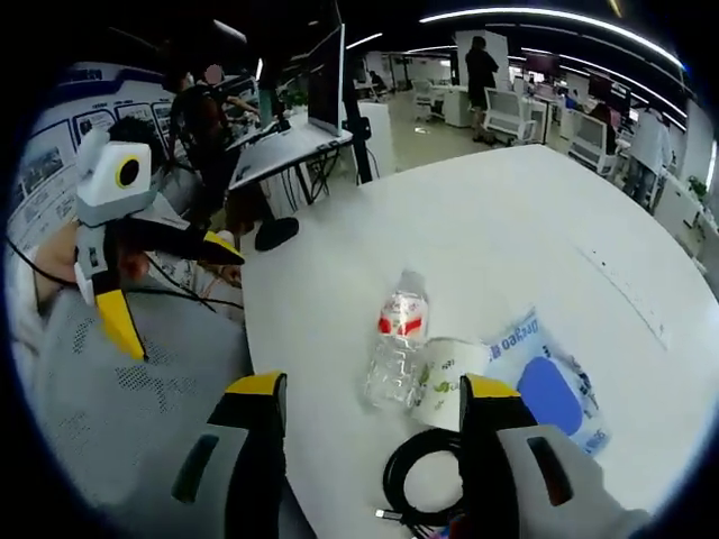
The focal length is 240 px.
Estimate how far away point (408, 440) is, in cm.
19.4
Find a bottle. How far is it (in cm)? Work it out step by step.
Position in the image: (390, 387)
Edges: (377, 335), (423, 344)
Apparent size = sqrt((423 - 377)^2 + (344 - 335)^2) = 47 px
Real size ≈ 4.5 cm
Distance = focal length * real size / apparent size = 240 * 4.5 / 47 = 23.0 cm
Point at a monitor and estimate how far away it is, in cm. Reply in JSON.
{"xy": [320, 107], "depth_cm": 46.8}
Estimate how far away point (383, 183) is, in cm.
55.1
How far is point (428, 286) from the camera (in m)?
0.33
